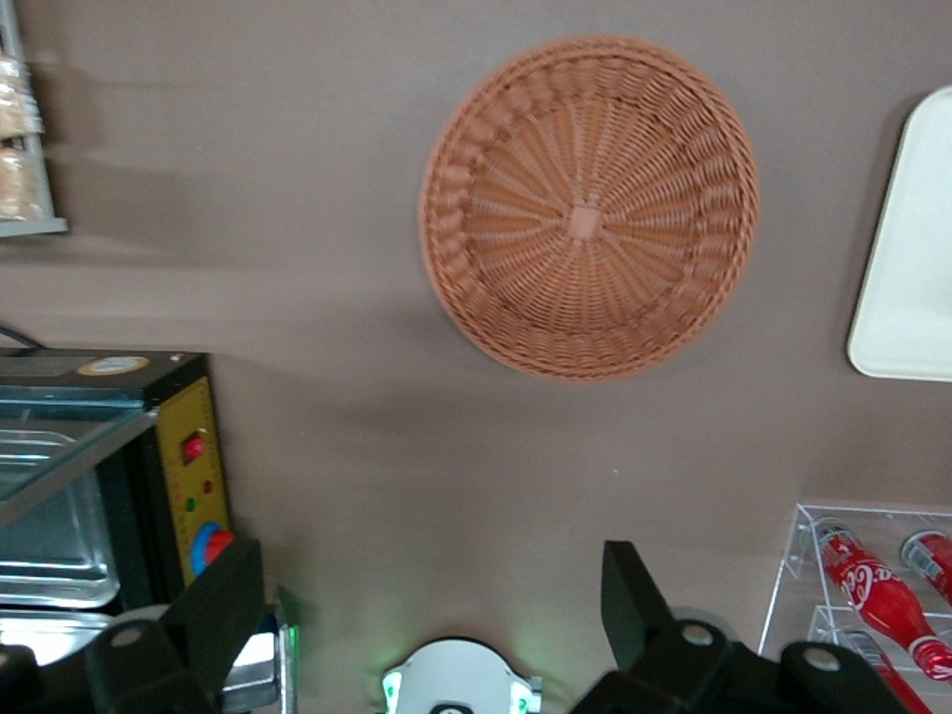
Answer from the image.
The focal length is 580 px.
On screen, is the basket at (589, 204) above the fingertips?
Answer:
Yep
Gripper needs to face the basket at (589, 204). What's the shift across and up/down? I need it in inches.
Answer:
4.6 inches to the right, then 5.4 inches up
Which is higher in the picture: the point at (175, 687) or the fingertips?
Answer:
The fingertips
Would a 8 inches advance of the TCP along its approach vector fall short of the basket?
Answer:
Yep
